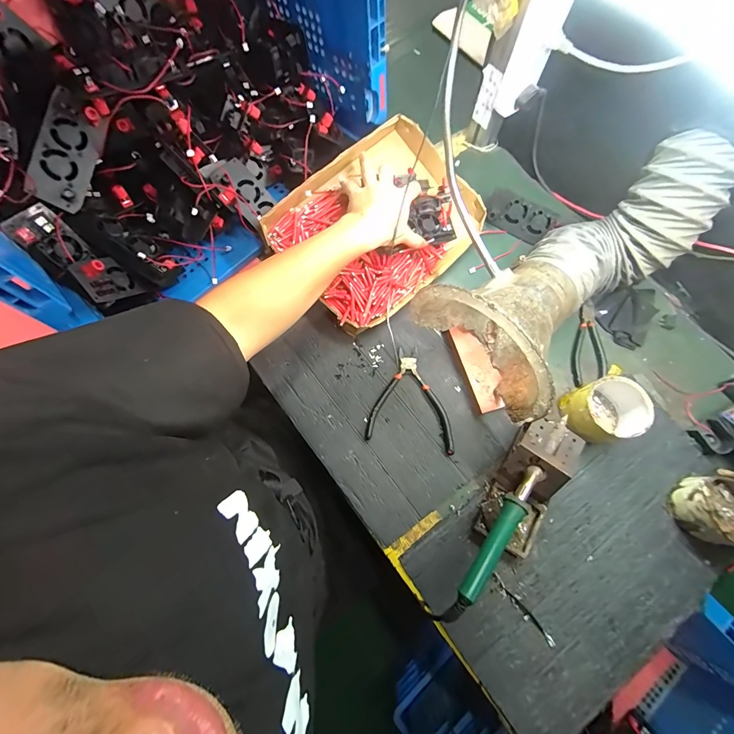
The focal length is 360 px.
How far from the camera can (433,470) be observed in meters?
0.508

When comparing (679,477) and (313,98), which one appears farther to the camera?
(313,98)

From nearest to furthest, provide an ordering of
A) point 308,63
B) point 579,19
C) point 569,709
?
point 569,709
point 579,19
point 308,63

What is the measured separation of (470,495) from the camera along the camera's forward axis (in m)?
0.503

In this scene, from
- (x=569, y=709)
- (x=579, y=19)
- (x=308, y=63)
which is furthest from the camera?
(x=308, y=63)

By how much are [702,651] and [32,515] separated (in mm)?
1109

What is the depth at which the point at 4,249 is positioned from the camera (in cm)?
43.4

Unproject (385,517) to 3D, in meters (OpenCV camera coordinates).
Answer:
(0.025, 0.205, 0.492)

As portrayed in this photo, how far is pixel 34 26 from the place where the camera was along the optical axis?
48.2 cm

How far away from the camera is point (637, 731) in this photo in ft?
2.419

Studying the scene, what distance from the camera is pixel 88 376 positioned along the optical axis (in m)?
0.213

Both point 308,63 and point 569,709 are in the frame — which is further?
point 308,63

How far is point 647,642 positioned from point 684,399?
0.336 m

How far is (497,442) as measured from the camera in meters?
0.523

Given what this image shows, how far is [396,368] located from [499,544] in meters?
0.267

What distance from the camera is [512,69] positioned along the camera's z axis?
1.746ft

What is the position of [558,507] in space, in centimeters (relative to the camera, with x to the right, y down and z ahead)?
(26.6, 19.5, 49.9)

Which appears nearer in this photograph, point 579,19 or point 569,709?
point 569,709

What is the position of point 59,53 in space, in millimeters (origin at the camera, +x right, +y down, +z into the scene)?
(-393, -401, 460)

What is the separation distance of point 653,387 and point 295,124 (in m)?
0.717

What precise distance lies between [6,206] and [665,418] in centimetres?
92.9

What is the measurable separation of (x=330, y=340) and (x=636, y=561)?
0.517 m

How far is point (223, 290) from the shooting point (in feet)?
1.290
